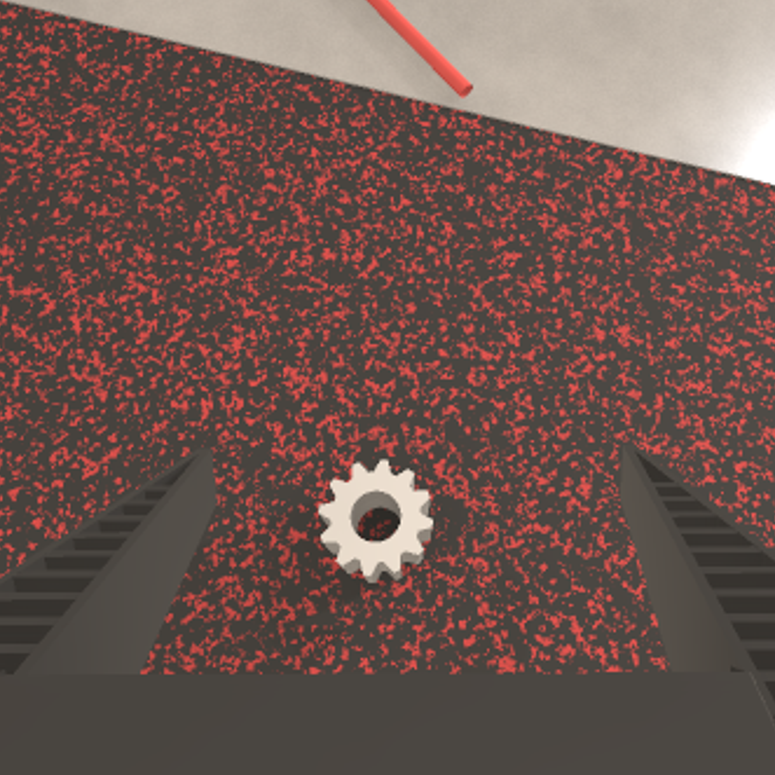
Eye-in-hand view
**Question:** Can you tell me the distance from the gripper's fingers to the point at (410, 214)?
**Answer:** roughly 3.2 inches

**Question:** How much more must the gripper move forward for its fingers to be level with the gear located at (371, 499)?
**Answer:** It's 0.4 inches.

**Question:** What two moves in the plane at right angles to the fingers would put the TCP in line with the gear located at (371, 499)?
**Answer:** Needs 0.4 inches left and 0.5 inches down to point at the gear located at (371, 499).

